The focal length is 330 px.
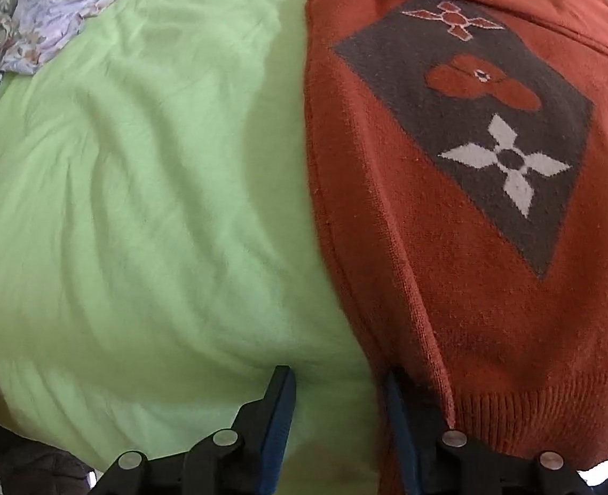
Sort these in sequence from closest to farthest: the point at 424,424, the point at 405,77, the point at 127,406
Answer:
the point at 424,424, the point at 127,406, the point at 405,77

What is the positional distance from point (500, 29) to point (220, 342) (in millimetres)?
268

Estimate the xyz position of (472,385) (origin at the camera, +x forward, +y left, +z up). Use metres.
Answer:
(0.108, -0.066, -0.053)

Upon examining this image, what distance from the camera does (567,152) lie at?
0.418 feet

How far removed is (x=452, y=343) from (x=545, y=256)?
0.194 feet

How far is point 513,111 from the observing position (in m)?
0.141

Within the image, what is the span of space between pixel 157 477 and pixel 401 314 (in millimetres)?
93

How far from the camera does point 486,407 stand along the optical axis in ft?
0.335

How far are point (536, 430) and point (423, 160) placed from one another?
130 mm

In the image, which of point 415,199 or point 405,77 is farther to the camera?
point 405,77

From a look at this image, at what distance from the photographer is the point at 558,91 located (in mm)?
142

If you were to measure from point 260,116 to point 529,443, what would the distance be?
0.653ft

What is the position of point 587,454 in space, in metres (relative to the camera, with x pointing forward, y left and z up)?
(0.087, -0.133, -0.094)

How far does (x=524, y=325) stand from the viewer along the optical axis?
111 millimetres

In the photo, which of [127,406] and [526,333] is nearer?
[526,333]

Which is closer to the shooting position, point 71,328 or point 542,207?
point 542,207

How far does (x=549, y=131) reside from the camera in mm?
134

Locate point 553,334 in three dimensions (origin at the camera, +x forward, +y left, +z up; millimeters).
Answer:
(109, -109, -35)

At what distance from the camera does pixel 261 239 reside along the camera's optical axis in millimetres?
140

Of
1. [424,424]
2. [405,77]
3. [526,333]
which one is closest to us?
[424,424]

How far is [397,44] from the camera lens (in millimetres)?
162

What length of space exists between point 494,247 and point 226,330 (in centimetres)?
11.7

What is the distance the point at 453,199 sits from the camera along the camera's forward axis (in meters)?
0.129
